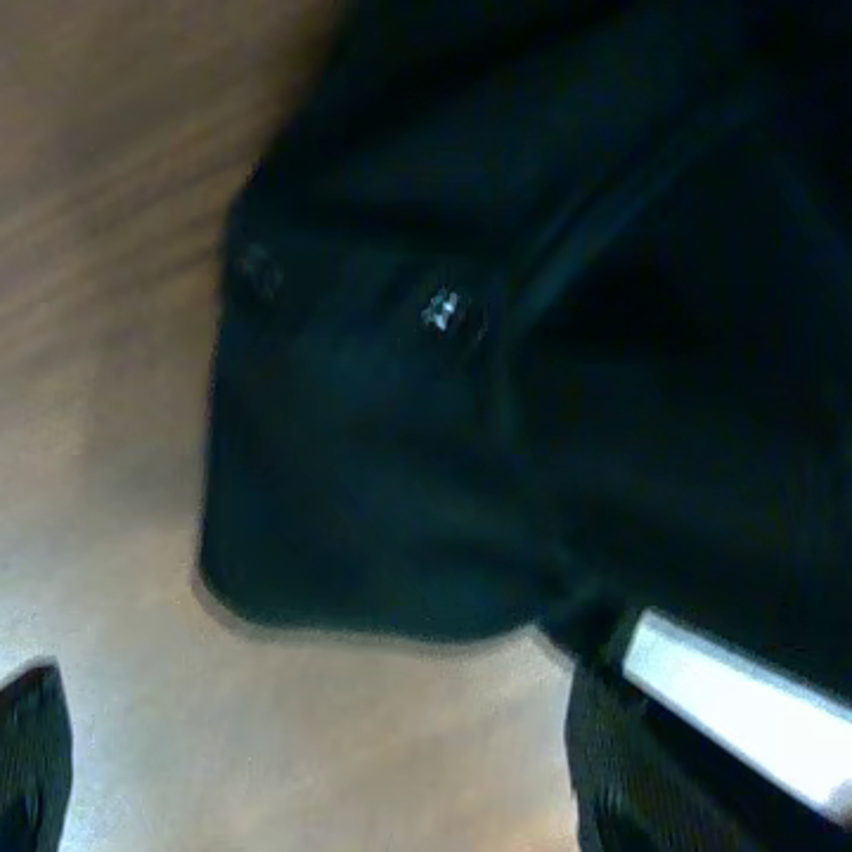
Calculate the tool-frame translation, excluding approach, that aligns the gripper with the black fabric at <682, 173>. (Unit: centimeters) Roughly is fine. 9 centimeters right, then 5 centimeters up
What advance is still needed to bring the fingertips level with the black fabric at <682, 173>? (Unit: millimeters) 124 millimeters
